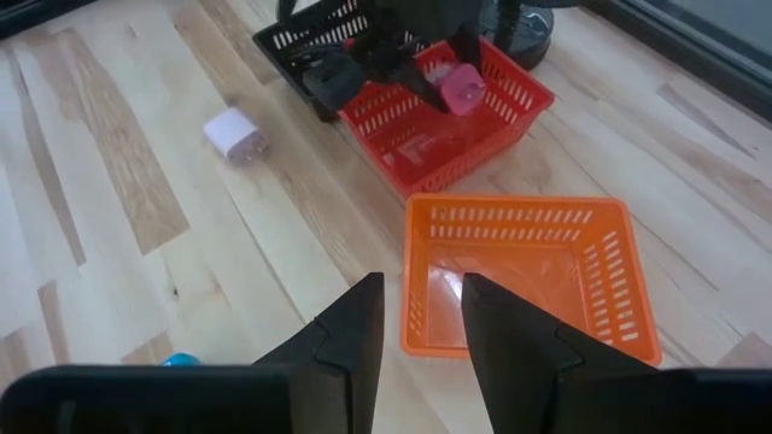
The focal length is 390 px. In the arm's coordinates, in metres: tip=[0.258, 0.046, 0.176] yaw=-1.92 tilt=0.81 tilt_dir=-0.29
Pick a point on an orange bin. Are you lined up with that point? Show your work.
Orange bin: pixel (531, 271)
Going straight down, the gripper lands at: (419, 355)
Offset right in the image ≈ 0.092 m
Offset up in the image ≈ 0.071 m
Image right, in the arm's axes = (cos(yaw), sin(yaw)) = (cos(-1.92), sin(-1.92)) = (-0.342, -0.940)
Image up, in the arm's axes = (-sin(yaw), cos(yaw)) = (0.940, -0.342)
Move = offset right × image right + offset up × image up = 0.092 × (-0.342, -0.940) + 0.071 × (0.940, -0.342) = (0.035, -0.111) m
New position = tip + move = (0.258, 0.046) + (0.035, -0.111) = (0.293, -0.065) m
Distance to move = √(0.035² + (-0.111)²) = 0.116 m
Lined up (within 0.02 m)? 0.116 ≥ 0.02, so no
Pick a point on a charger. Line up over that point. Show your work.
Charger: pixel (461, 87)
Going straight down, the gripper lands at: (419, 355)
Offset right in the image ≈ 0.040 m
Offset up in the image ≈ 0.206 m
Image right, in the arm's axes = (cos(yaw), sin(yaw)) = (cos(-1.92), sin(-1.92)) = (-0.342, -0.940)
Image up, in the arm's axes = (-sin(yaw), cos(yaw)) = (0.940, -0.342)
Move = offset right × image right + offset up × image up = 0.040 × (-0.342, -0.940) + 0.206 × (0.940, -0.342) = (0.180, -0.108) m
New position = tip + move = (0.258, 0.046) + (0.180, -0.108) = (0.438, -0.062) m
Distance to move = √(0.180² + (-0.108)²) = 0.210 m
Lined up before the move (within 0.02 m)? 0.210 ≥ 0.02, so no
